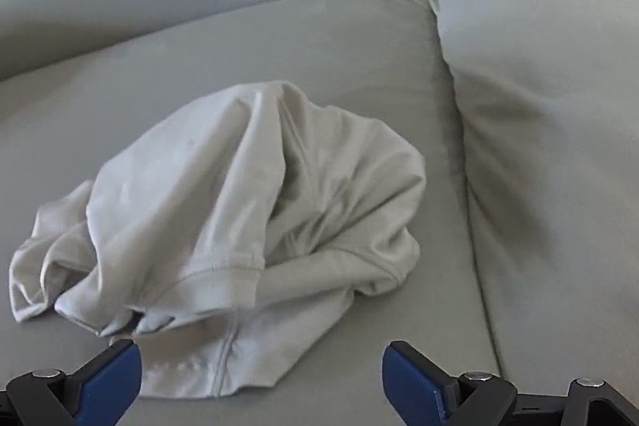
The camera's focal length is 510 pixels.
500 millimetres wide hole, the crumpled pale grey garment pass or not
Yep.

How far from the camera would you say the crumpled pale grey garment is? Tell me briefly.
Somewhere near 257 millimetres.

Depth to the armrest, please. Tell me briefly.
Looks like 269 millimetres.

